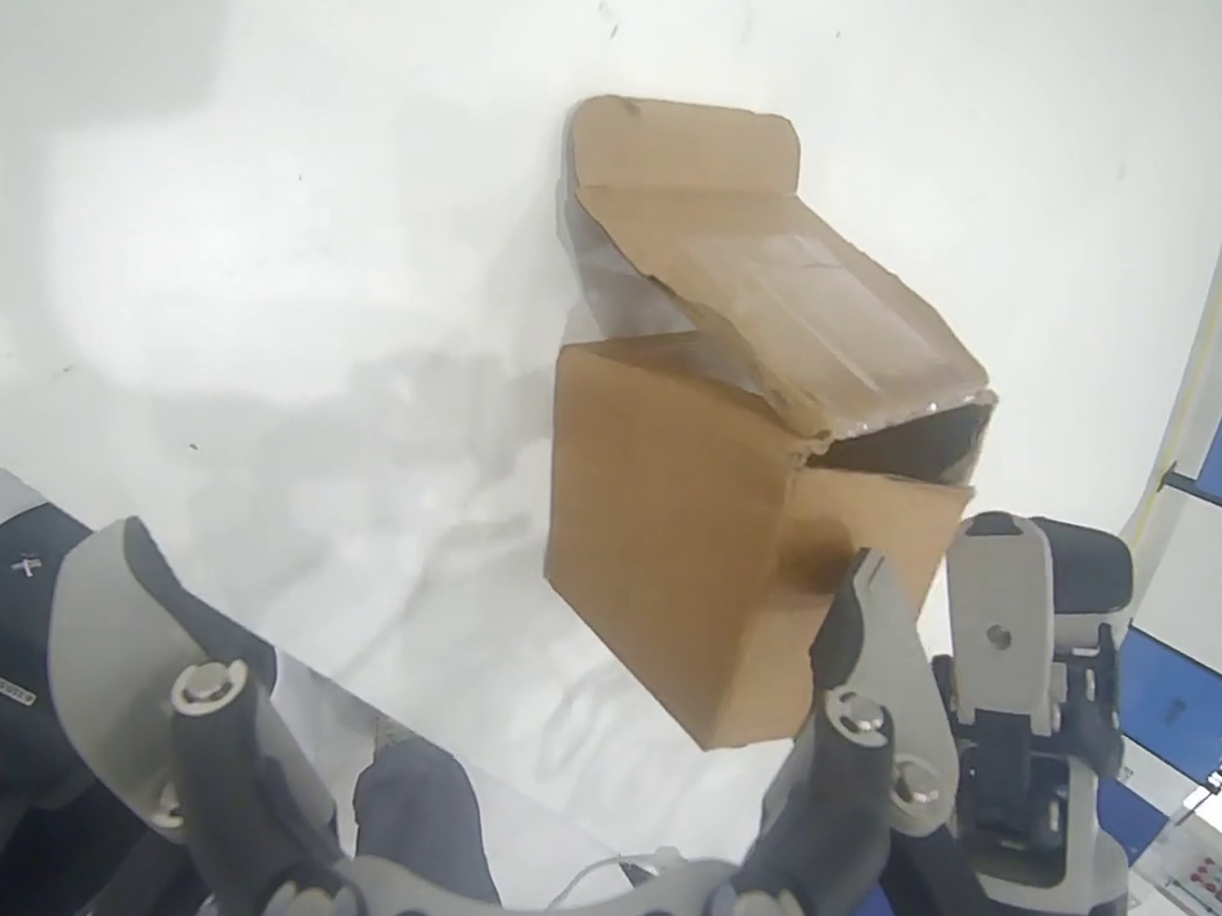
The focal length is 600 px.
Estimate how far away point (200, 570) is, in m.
0.145
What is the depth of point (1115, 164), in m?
0.263
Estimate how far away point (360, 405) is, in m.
0.145
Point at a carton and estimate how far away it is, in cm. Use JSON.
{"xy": [726, 465], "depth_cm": 12.5}
